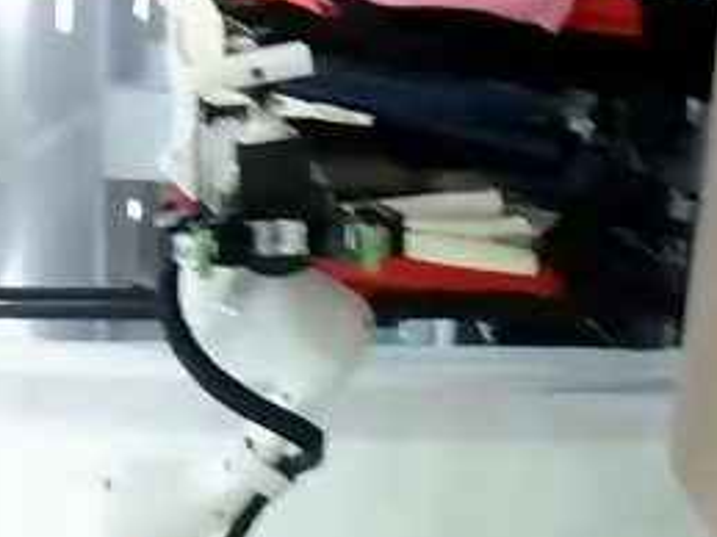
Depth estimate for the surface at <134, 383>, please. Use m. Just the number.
2.108

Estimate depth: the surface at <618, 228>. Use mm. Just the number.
3017

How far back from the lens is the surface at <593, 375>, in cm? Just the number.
231.3

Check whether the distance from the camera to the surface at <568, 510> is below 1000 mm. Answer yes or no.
no

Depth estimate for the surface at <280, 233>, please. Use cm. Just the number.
66.5

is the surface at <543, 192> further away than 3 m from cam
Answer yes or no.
no

